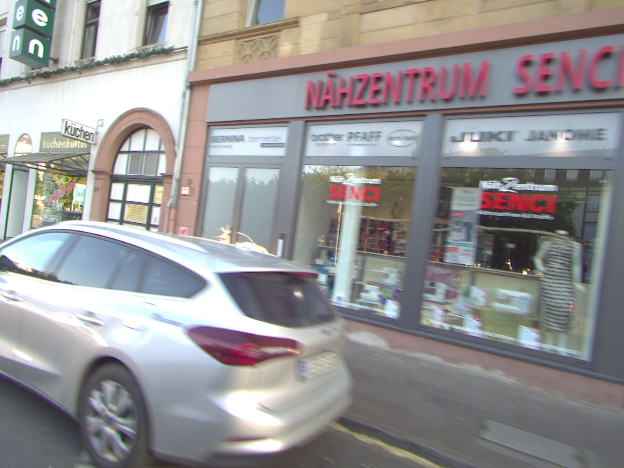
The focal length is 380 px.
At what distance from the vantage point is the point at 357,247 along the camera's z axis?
22.3 ft

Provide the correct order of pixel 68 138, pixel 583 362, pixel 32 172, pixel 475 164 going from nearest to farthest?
pixel 583 362 → pixel 475 164 → pixel 68 138 → pixel 32 172

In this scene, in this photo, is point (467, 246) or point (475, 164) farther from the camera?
point (467, 246)

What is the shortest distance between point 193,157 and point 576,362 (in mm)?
7413

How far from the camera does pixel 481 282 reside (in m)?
6.66

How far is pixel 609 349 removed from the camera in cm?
473

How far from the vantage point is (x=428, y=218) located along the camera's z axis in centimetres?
582

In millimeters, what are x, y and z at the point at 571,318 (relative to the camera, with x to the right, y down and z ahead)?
(3426, 1072, 5230)

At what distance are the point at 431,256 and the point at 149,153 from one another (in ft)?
23.4

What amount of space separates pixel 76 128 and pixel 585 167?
34.6 ft

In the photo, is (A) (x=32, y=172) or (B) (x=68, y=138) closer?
(B) (x=68, y=138)

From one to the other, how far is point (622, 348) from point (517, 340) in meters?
1.39

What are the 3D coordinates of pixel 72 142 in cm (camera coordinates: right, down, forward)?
(-671, -247, 1054)

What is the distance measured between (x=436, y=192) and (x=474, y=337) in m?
2.08

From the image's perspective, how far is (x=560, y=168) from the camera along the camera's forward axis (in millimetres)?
5177

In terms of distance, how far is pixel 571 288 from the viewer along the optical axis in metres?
5.33

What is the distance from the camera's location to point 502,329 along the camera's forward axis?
6.06 meters

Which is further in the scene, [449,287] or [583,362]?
[449,287]

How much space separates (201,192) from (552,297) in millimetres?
6487

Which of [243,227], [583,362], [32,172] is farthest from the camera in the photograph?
[32,172]

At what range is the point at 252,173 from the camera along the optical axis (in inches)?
297

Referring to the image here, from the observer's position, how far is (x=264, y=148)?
292 inches

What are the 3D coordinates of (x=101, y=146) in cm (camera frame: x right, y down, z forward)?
(-542, -219, 976)
